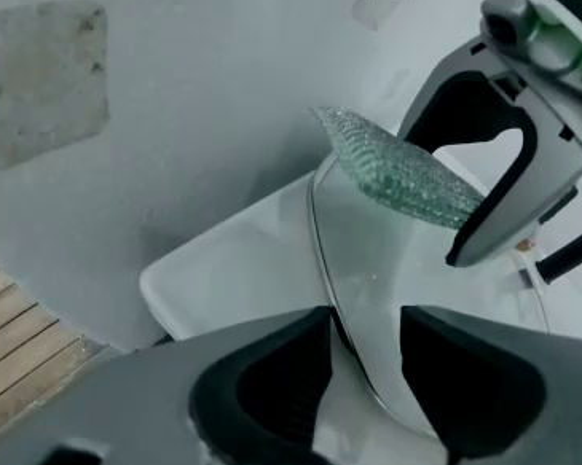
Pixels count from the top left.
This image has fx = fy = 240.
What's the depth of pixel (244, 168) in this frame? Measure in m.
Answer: Approx. 0.210 m.
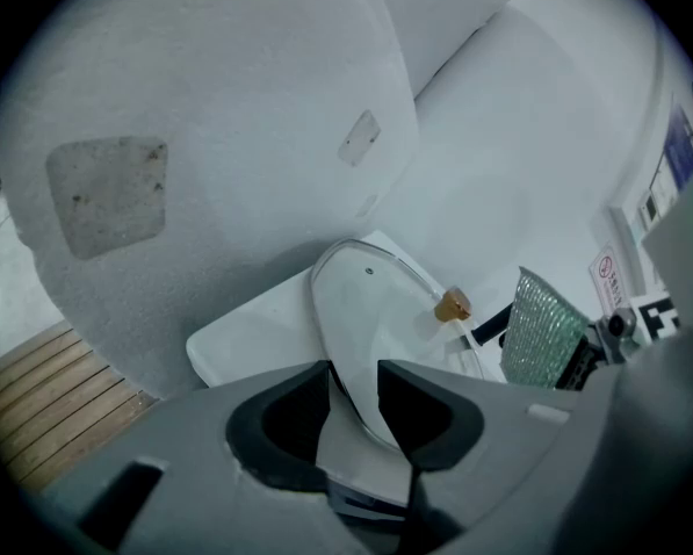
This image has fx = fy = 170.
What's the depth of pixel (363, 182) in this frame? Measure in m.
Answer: Approx. 0.256 m.
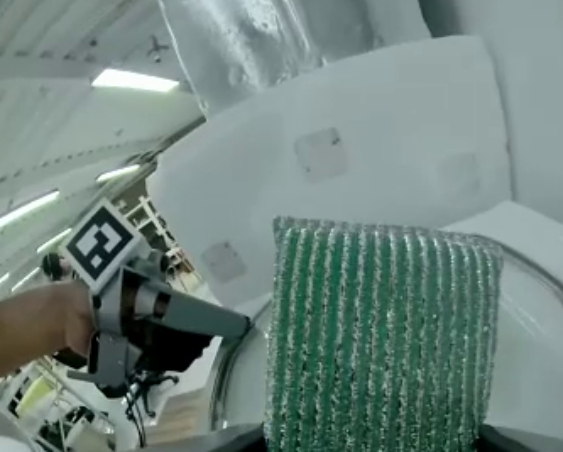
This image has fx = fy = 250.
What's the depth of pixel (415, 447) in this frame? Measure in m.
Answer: Approx. 0.059 m.
